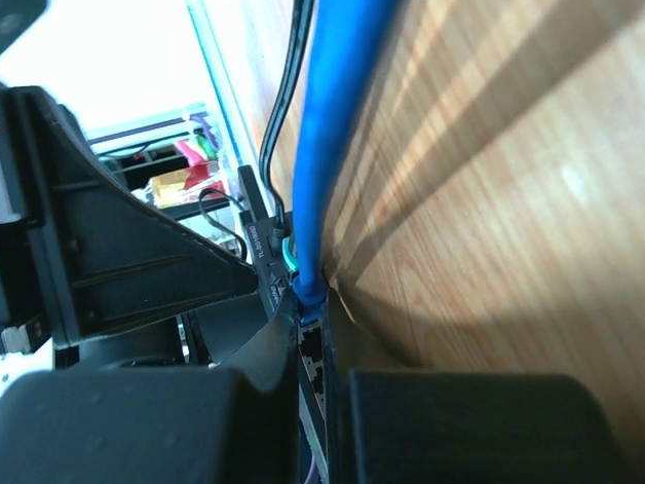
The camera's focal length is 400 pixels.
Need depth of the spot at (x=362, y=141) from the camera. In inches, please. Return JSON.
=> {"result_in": 3.4}
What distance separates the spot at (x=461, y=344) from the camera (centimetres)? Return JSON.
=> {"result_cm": 7.0}
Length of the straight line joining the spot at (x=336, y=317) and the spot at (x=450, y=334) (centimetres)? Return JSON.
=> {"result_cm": 4.1}
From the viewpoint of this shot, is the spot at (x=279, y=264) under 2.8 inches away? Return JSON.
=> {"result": false}
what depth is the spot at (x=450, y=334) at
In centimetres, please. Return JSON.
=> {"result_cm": 7.3}
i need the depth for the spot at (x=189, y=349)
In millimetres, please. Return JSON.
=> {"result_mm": 263}
